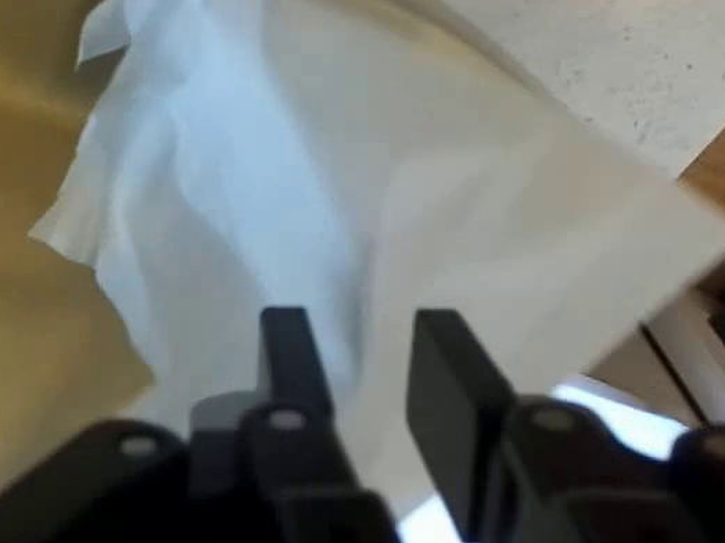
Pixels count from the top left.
**Question:** what depth is pixel (390,522) at
[inches]
**Answer:** about 4.0 in

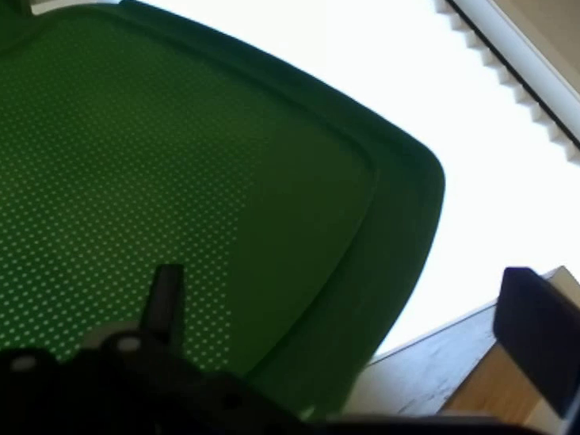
**Question:** what depth is pixel (498,181) at
[inches]
**Answer:** about 48.2 in

